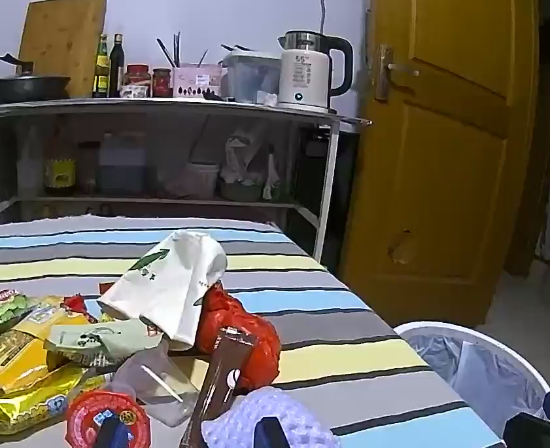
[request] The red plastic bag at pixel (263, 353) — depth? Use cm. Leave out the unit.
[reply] 25.4
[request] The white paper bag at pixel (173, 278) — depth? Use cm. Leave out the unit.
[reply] 28.2
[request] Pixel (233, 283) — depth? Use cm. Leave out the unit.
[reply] 43.1
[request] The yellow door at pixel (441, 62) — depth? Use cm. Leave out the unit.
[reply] 123.6
